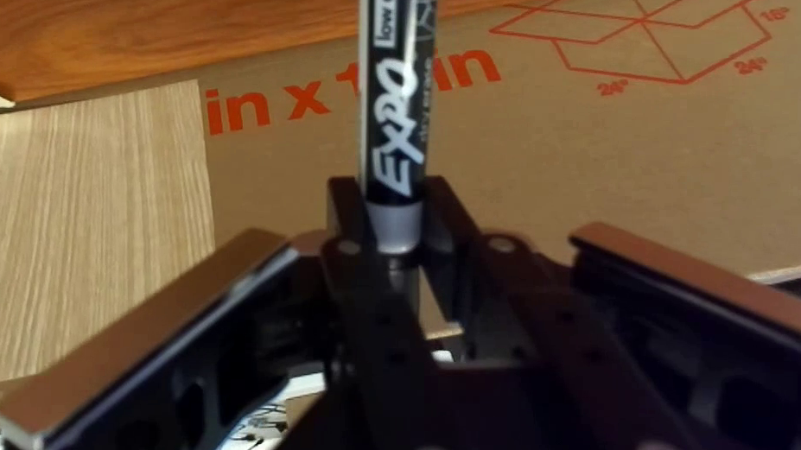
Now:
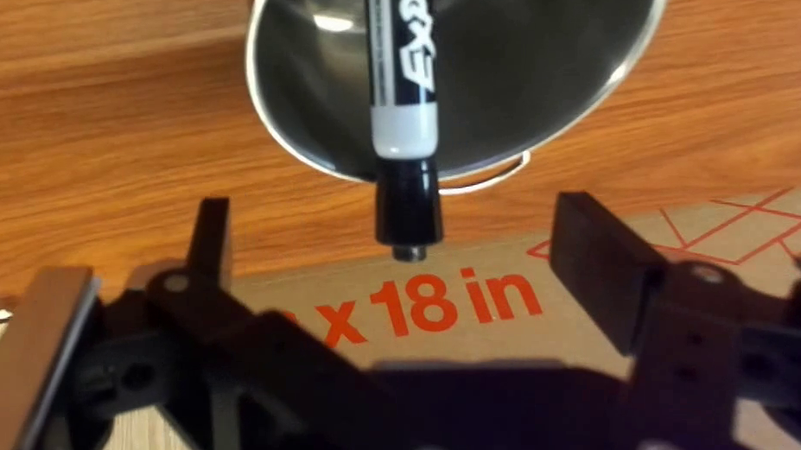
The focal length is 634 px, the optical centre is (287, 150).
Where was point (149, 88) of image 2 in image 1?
out of view
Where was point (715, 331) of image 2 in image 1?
on the gripper
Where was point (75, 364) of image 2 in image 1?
on the gripper
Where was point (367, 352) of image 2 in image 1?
[331, 123]
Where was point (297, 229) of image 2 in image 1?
[259, 2]
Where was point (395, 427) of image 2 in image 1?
on the gripper
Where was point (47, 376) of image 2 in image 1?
on the gripper
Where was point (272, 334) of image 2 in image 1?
on the gripper
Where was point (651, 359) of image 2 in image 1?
on the gripper
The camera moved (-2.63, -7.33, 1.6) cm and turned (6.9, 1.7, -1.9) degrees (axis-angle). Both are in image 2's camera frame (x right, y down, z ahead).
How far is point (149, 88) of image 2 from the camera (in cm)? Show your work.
In image 1: out of view, so can't triangulate
Depth ~ 22.1 cm
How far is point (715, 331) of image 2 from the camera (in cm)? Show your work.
In image 1: it moves with the camera, so can't triangulate
Depth ~ 9.1 cm
